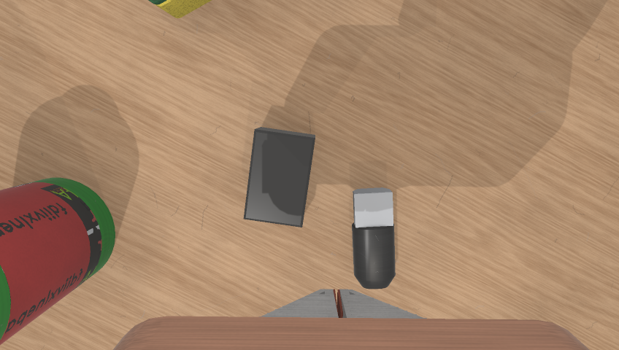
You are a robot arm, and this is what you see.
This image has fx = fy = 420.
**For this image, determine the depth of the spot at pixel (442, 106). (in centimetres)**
21.9 cm

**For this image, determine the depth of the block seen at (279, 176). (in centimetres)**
20.0 cm

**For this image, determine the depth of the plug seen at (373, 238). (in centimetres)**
21.2 cm

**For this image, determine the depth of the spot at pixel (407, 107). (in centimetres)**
22.0 cm

